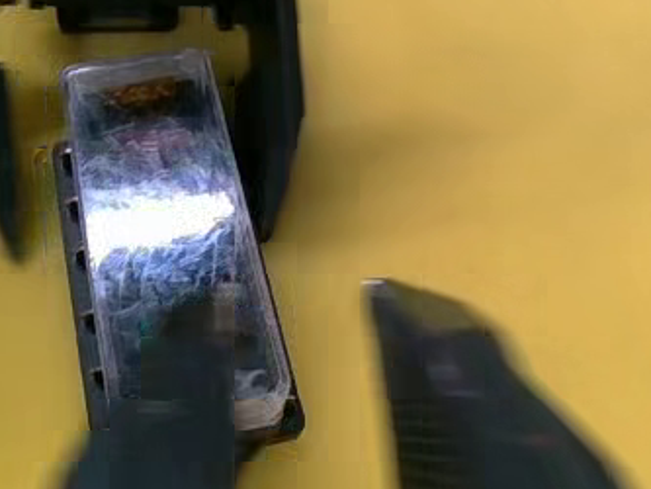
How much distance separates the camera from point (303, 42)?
0.244 metres

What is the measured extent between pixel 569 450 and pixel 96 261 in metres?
0.129

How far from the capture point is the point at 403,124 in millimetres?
239

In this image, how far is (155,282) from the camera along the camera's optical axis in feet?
0.575

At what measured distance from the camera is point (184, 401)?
0.072m

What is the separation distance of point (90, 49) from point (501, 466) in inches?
7.88

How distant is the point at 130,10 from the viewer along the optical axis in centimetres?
22.5

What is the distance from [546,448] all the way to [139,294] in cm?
12.0

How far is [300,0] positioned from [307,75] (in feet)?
0.096

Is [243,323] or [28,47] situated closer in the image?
[243,323]

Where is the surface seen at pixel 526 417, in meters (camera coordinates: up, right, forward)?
(-0.016, 0.018, 0.073)

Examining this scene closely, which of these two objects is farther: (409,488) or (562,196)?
(562,196)

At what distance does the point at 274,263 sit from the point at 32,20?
0.109 meters

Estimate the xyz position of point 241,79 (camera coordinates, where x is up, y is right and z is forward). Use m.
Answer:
(0.050, -0.026, 0.235)

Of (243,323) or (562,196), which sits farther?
(562,196)

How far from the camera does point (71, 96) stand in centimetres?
18.5

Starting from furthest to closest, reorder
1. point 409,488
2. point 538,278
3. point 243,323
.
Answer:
1. point 538,278
2. point 243,323
3. point 409,488

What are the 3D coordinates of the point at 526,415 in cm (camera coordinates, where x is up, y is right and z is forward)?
(-1.6, 1.8, 7.3)

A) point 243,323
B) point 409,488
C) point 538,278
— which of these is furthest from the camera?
point 538,278

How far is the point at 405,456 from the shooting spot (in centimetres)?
8.6

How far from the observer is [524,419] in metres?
0.073

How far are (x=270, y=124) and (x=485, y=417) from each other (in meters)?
0.146

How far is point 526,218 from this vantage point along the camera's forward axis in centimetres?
23.4
